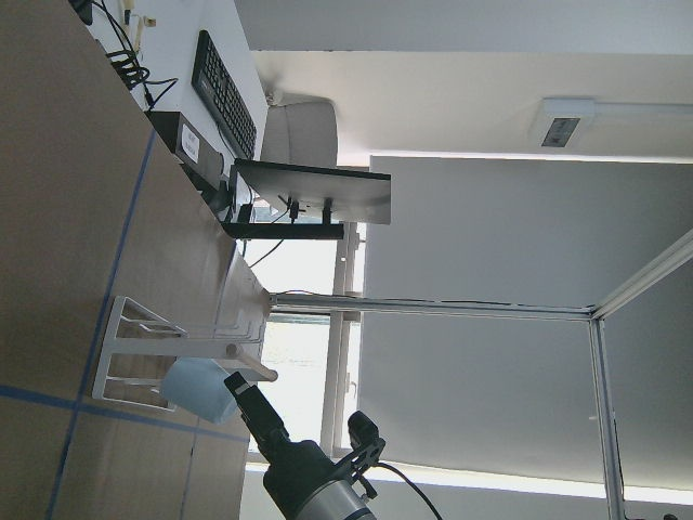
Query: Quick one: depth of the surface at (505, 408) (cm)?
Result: 242.3
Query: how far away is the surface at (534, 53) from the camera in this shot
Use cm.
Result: 215.8
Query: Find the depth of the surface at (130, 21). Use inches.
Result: 33.4
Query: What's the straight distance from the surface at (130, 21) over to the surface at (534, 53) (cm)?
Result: 182.2
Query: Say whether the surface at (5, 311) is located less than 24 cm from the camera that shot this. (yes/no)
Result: no
